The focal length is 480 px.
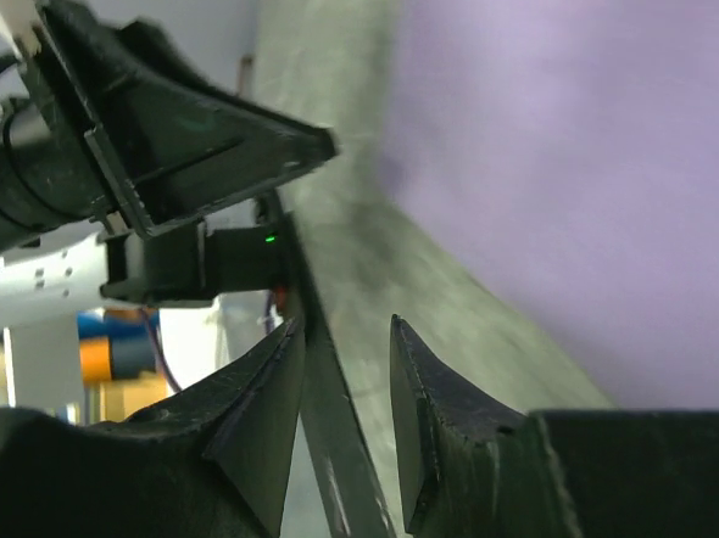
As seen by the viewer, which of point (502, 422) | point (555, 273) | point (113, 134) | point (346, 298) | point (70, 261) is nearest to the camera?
point (502, 422)

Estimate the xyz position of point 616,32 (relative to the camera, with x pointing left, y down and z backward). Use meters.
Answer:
(-0.069, -0.064, -0.127)

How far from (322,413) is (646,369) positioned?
300 mm

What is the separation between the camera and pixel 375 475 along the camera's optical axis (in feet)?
1.01

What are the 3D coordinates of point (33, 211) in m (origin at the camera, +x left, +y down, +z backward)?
(0.160, -0.028, -0.234)

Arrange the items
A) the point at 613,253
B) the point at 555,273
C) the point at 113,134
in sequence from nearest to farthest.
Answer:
the point at 613,253, the point at 555,273, the point at 113,134

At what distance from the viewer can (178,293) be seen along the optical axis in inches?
15.91

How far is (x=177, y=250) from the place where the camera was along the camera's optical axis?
1.310 ft

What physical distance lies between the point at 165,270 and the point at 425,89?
271mm

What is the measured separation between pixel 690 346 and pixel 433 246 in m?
0.12

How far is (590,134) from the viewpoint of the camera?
0.14m

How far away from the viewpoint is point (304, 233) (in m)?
0.42

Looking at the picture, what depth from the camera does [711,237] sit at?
109mm

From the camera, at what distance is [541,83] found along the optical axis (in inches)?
6.03

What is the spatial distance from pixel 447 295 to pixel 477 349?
0.095 ft

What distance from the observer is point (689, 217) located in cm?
11.3

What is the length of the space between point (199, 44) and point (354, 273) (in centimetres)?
42.8

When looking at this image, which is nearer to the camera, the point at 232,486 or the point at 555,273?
the point at 232,486

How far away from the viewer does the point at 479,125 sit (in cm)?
18.4

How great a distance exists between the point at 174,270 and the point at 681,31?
0.37 m

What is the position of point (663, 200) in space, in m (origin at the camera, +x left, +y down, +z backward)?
(-0.076, -0.017, -0.119)

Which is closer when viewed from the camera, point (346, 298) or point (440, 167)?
point (440, 167)

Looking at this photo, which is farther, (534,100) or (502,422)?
(534,100)
